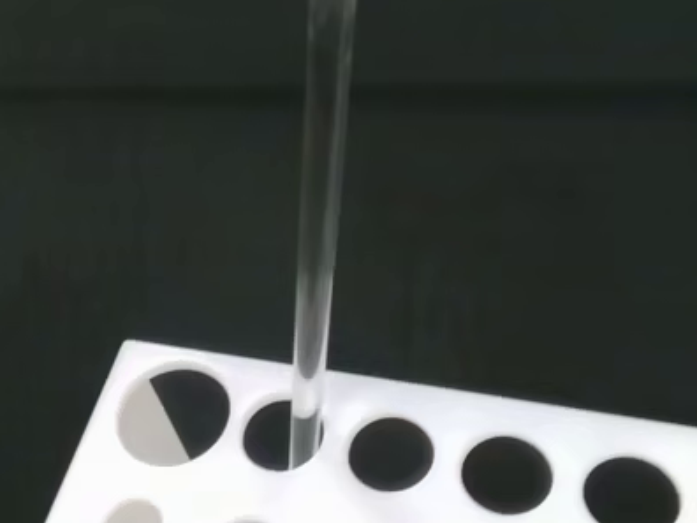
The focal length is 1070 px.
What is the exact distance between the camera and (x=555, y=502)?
0.257 meters

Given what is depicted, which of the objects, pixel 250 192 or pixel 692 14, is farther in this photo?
pixel 692 14

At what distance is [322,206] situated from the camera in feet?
0.706

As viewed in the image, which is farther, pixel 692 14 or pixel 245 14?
pixel 245 14

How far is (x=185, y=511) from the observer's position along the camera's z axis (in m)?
0.266

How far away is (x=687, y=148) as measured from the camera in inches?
17.01

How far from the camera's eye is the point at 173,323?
40.8 cm

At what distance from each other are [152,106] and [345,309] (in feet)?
0.490

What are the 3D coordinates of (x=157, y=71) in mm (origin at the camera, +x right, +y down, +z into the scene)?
(-90, -90, 499)

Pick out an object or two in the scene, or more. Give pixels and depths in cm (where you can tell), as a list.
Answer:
- clear glass rod [322, 148]
- white test tube rack [451, 509]: 25.9 cm

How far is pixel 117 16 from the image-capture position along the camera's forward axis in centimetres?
52.8

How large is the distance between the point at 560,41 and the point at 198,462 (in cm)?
28.5

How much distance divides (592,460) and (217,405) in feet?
0.323

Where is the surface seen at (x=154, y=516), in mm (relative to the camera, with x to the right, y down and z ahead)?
(-49, 65, 272)

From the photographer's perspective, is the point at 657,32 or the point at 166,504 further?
the point at 657,32

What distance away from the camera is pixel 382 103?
46.9 centimetres

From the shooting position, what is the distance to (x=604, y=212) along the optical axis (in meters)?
0.418

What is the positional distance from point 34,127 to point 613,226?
0.258m
